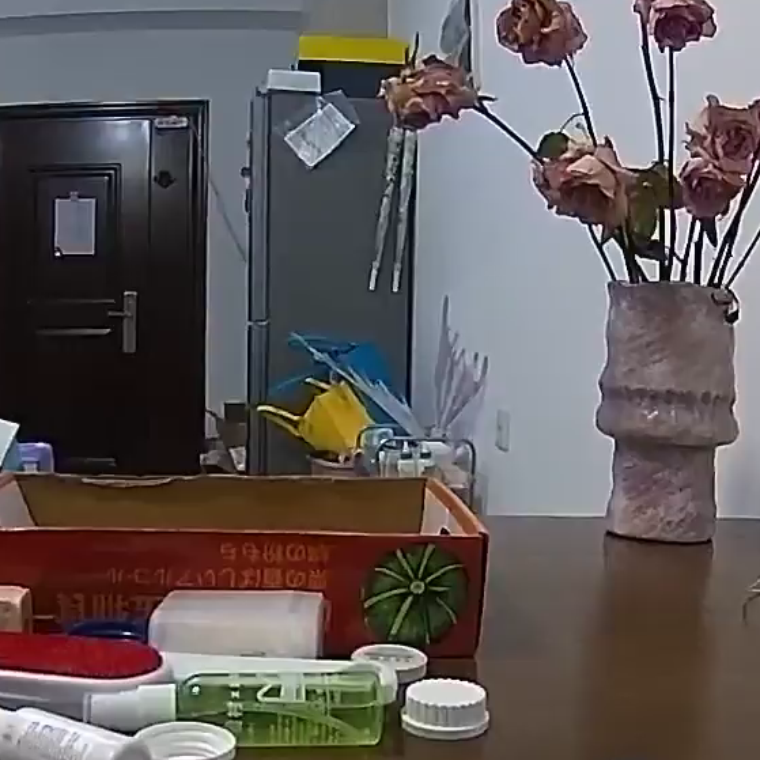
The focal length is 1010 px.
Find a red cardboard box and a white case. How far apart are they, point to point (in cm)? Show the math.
Red cardboard box: pixel (200, 562), depth ≈ 53.7 cm
White case: pixel (241, 623), depth ≈ 48.5 cm
Offset in the image plane ≈ 3.6 cm
Depth offset = 53.7 - 48.5 = 5.2 cm
Total distance = √(offset in the image plane² + depth offset²) = √(3.6² + 5.2²) = 6.3 cm
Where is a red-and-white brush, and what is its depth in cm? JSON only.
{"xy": [37, 664], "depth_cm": 44.4}
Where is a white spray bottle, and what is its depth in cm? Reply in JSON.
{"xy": [57, 752], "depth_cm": 36.3}
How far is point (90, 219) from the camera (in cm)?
472.6
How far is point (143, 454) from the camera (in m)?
4.937
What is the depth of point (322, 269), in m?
3.326
